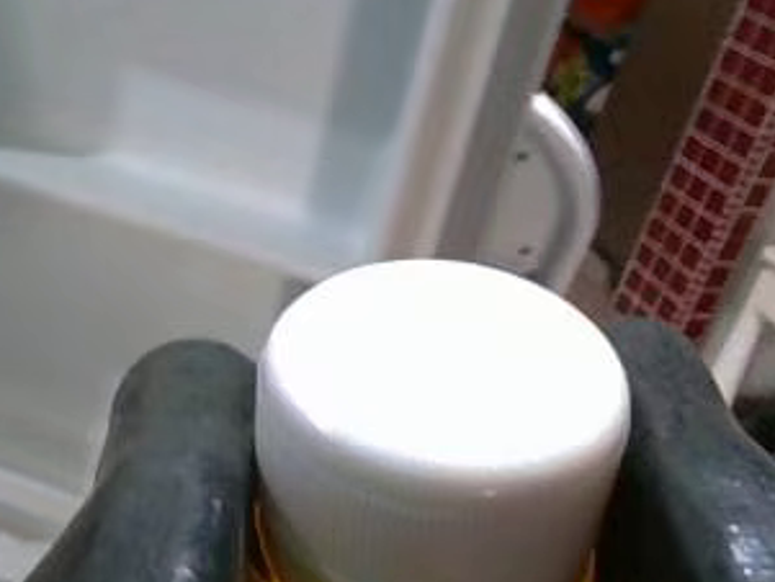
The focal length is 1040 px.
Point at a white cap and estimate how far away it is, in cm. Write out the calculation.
Position in the image: (444, 408)
Opposite edges: (258, 457), (619, 457)
Size in pixels = 619 - 258 = 361 px
Actual size: about 2.7 cm
Distance from the camera = focal length * actual size / size in pixels = 1040 * 2.7 / 361 = 7.8 cm
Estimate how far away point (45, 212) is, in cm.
66.1
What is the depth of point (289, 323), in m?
0.082
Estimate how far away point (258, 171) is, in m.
0.659
